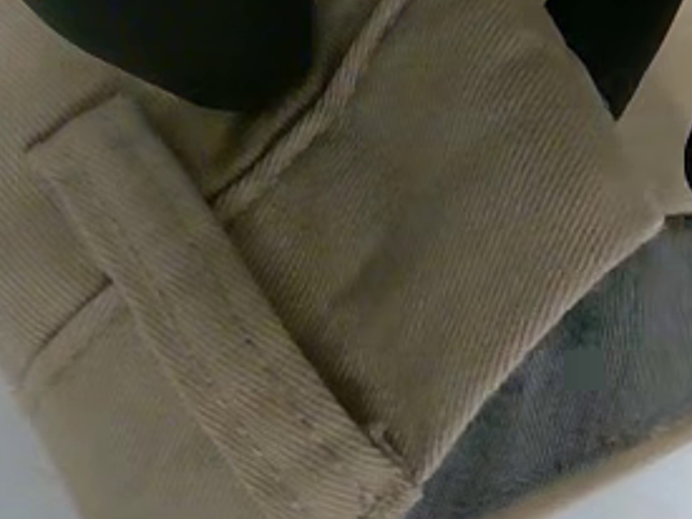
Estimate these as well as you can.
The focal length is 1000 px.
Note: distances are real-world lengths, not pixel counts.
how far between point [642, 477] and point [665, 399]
0.014 m

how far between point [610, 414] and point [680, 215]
0.043 m

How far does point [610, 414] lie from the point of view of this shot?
0.164 m

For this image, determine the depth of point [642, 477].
0.163 m

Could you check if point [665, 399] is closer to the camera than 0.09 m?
No

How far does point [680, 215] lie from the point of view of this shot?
0.183 m

